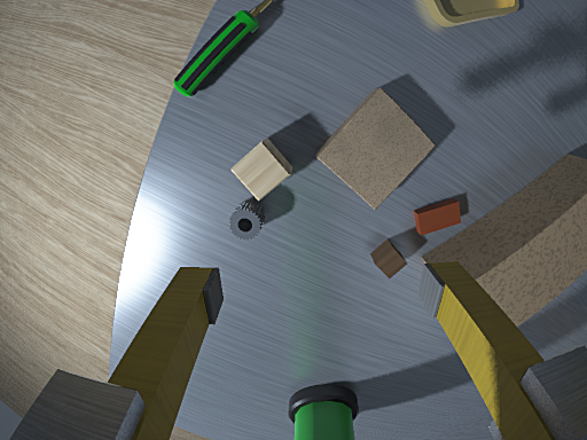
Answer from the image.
Along the viewing direction, how far away is the surface at [219, 335]?
Roughly 29.4 centimetres from the viewpoint.
Find the distance between the gear at [244, 225] and the camera.
That's 23.8 centimetres.
What's the camera's distance to the block at [263, 169]?
20.1 centimetres or so.
the surface at [278, 94] further from lens than the screwdriver at [217, 50]
Yes.
Check the photo: how much farther is the surface at [189, 238] than the surface at [375, 181]?
Around 4.7 centimetres deeper.
Can you tell me whether the surface at [154, 125] or the surface at [535, 269] is closer to the camera?
The surface at [535, 269] is closer to the camera.
How far away does the box at [375, 148] sit from the point where this was shot?
About 20.0 centimetres.
